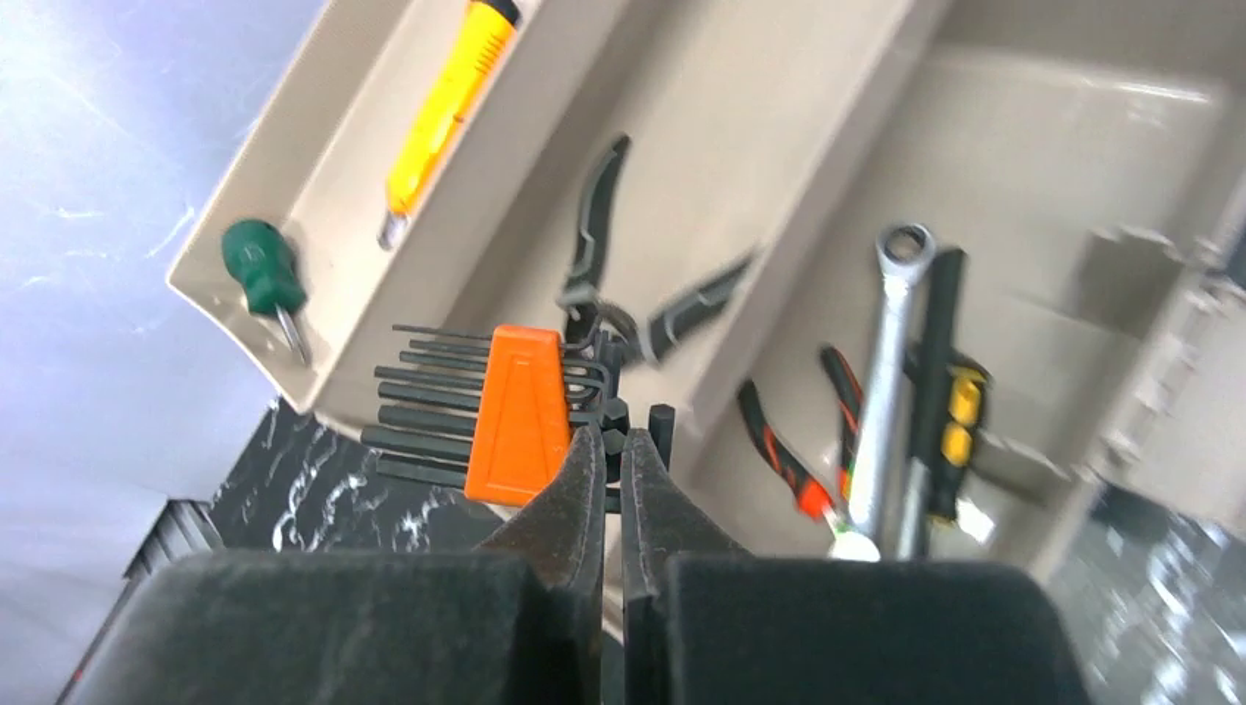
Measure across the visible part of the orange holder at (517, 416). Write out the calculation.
Real size ≈ 4.5 cm
Opposite edges: (509, 505), (542, 329)
Size in the image = √((542 − 509)² + (505 − 329)²) = 179 px
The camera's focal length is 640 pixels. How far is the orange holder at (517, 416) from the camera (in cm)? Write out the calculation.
Depth = focal length × real size / size in the image = 640 × 4.5 / 179 = 16.1 cm
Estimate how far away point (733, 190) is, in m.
0.324
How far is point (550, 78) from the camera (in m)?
0.295
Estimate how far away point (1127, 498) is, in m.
0.319
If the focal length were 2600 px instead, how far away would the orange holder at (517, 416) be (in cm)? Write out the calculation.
Depth = focal length × real size / size in the image = 2600 × 4.5 / 179 = 65.4 cm
